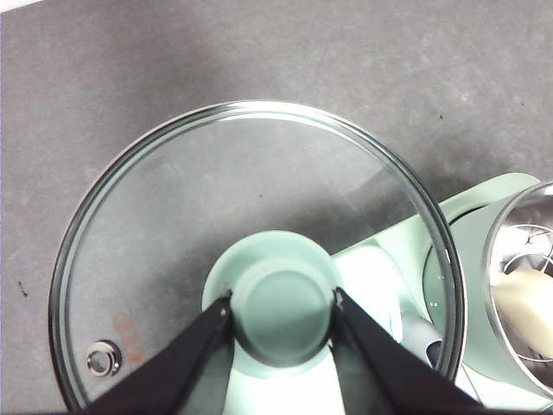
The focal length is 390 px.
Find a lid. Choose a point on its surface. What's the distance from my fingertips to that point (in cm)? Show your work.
Where the fingertips would meet: pixel (286, 302), depth ≈ 12.3 cm
Lid: pixel (229, 172), depth ≈ 40.1 cm
Forward = object depth - fingertip depth = 40.1 - 12.3 = 27.8 cm
Right of the fingertips ≈ -5.6 cm
Down from the fingertips ≈ -6.6 cm
Straight-line distance = sqrt(forward^2 + right^2 + down^2) = sqrt(27.8^2 + (-5.6)^2 + (-6.6)^2) = 29.1 cm
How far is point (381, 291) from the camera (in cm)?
30.3
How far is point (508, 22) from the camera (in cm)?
48.2
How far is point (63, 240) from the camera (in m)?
0.146
